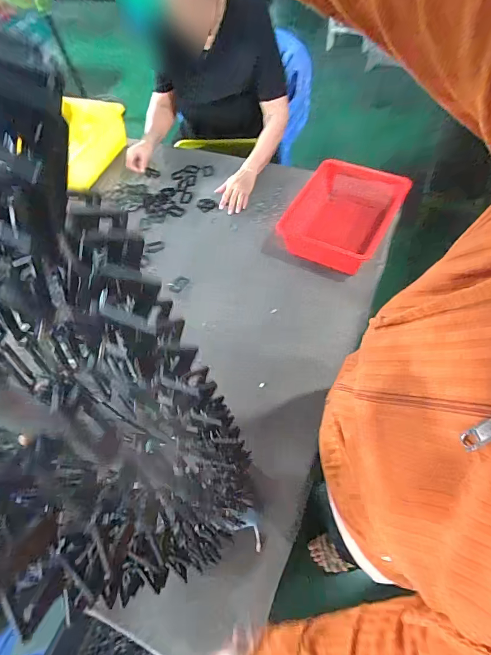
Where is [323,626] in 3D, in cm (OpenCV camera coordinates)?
(8.8, 33.6, 40.0)

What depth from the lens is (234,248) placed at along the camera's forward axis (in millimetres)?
985

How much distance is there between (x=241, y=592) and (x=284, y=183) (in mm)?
1081

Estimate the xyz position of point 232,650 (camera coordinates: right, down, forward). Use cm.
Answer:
(-1.7, 42.0, 46.3)

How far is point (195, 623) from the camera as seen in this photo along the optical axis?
57.6 cm

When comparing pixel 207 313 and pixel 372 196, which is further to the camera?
pixel 372 196

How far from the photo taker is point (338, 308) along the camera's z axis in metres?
0.885

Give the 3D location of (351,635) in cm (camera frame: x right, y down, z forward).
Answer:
(10.9, 31.5, 36.5)

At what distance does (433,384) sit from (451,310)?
46 mm

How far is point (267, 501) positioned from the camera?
25.89 inches

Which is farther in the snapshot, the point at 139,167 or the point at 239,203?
the point at 139,167

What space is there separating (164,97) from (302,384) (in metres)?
1.122

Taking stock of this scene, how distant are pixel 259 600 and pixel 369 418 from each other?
51.5 cm

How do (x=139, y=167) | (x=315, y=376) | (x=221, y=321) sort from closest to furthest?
(x=315, y=376), (x=221, y=321), (x=139, y=167)

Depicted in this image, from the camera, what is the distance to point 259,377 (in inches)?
30.75

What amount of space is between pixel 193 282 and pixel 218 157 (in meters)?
0.556

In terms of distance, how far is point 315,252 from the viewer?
3.109 feet

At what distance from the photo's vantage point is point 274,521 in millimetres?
654

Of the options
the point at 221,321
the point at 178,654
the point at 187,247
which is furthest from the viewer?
the point at 187,247

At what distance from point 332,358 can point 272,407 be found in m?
0.181

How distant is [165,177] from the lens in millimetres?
1188

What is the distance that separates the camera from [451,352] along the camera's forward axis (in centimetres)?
20.3

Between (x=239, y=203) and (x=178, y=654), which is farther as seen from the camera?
(x=239, y=203)
